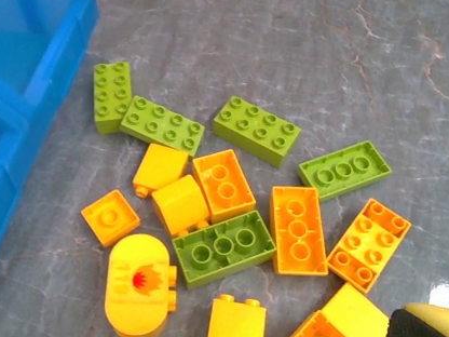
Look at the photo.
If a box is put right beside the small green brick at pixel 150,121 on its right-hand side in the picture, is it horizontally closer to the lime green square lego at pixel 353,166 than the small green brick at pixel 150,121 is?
yes
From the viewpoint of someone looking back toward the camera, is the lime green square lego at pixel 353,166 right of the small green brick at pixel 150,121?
no
